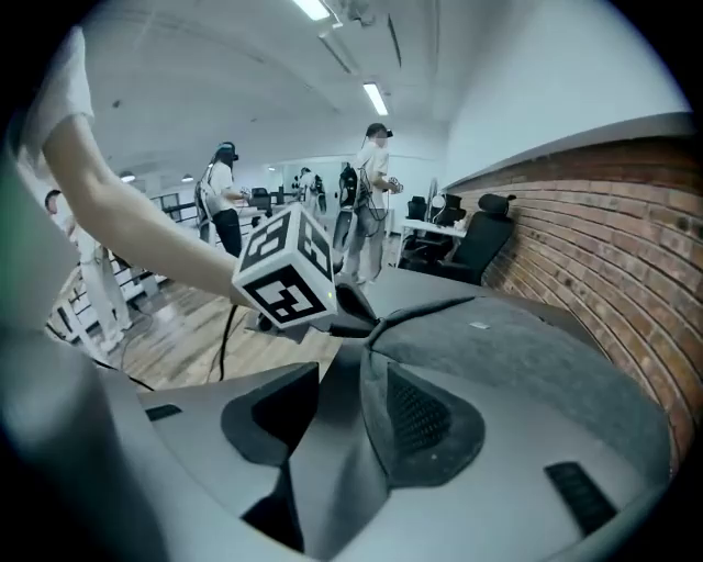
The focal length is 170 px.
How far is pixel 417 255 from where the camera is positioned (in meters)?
1.64

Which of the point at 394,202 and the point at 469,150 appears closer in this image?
the point at 469,150

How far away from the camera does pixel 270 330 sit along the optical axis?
0.639ft

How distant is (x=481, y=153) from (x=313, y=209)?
10.069ft

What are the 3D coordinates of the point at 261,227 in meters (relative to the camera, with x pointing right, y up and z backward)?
(-0.087, 0.052, -0.144)

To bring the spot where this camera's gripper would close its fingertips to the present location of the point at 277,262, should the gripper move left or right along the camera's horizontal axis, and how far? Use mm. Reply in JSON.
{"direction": "left", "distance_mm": 44}

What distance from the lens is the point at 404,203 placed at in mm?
3780

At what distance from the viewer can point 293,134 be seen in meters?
3.43

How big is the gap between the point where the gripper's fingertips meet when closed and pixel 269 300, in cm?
7.4

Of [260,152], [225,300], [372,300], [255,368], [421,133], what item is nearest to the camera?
[372,300]

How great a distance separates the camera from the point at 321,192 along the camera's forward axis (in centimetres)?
320.7

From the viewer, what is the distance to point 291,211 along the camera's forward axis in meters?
0.14

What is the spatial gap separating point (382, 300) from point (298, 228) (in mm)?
306

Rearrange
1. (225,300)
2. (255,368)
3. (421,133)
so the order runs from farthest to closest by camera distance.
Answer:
1. (421,133)
2. (225,300)
3. (255,368)

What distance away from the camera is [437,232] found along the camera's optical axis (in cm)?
150.5

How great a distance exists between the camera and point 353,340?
0.894ft

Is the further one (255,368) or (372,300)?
(255,368)

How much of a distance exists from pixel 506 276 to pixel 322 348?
136.9 cm

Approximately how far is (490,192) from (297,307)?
196.3cm

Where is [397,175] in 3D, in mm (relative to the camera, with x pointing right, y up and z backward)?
(1079, 2601, -3545)

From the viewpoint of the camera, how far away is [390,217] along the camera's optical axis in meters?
4.03

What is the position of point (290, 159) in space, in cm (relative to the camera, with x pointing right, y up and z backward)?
(-169.0, 334.9, -377.4)

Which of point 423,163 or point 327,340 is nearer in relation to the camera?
point 327,340

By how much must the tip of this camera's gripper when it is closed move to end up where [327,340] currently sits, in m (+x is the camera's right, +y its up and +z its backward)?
(-0.173, -0.375, -1.060)

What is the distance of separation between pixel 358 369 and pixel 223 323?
4.722 feet

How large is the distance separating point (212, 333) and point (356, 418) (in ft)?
4.71

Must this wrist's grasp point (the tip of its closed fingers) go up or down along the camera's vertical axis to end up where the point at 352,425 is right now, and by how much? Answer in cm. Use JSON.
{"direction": "down", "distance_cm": 10.8}
